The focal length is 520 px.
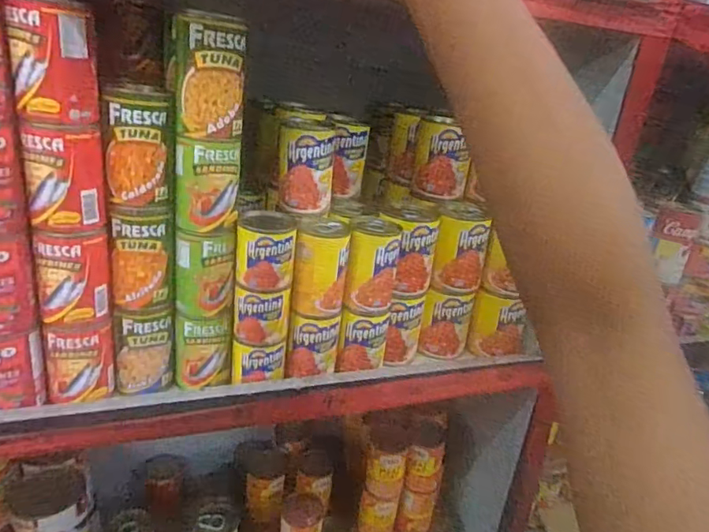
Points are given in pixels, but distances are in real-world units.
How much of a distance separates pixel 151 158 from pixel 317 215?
0.544 feet

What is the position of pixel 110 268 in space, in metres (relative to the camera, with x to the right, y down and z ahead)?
(-0.206, 0.002, 0.445)

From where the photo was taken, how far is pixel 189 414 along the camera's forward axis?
47.3 centimetres

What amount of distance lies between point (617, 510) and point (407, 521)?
53.4cm

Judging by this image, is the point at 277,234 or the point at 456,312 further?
the point at 456,312

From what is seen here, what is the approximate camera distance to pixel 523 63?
0.749ft

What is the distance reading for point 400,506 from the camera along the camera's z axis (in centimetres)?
72.2

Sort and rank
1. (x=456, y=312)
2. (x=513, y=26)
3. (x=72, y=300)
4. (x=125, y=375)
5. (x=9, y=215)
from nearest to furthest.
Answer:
(x=513, y=26), (x=9, y=215), (x=72, y=300), (x=125, y=375), (x=456, y=312)

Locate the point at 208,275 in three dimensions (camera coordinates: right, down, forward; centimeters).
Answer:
(-12.9, 0.8, 46.2)

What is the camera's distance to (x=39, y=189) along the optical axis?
388mm

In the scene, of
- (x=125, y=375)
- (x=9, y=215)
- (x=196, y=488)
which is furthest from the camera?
(x=196, y=488)

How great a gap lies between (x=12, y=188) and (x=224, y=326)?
201 millimetres

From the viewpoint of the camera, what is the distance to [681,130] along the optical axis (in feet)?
2.403

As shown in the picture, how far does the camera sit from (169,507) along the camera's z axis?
0.790 meters

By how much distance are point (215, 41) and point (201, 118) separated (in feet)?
0.189

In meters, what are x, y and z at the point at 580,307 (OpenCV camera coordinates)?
(0.108, 0.020, 0.243)

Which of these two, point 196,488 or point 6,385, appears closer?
point 6,385

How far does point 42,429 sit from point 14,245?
0.153 meters

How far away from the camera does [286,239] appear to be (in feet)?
1.497

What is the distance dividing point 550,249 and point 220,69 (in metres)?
0.287

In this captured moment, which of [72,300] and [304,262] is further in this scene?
[304,262]

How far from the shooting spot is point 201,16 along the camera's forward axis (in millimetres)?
389

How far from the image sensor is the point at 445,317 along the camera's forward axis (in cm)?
59.7
